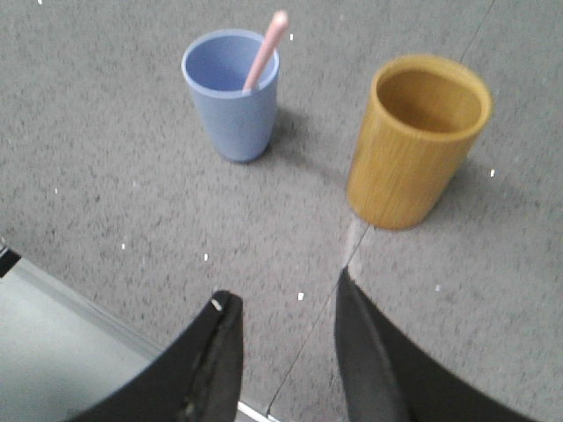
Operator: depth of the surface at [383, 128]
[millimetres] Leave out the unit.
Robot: 293
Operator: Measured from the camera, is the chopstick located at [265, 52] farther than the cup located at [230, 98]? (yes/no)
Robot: no
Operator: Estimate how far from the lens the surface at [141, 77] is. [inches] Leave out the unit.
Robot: 19.4
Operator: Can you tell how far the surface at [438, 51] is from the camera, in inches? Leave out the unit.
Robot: 20.3
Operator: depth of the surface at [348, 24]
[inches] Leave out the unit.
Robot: 21.4
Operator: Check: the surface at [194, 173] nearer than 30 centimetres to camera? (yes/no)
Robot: no
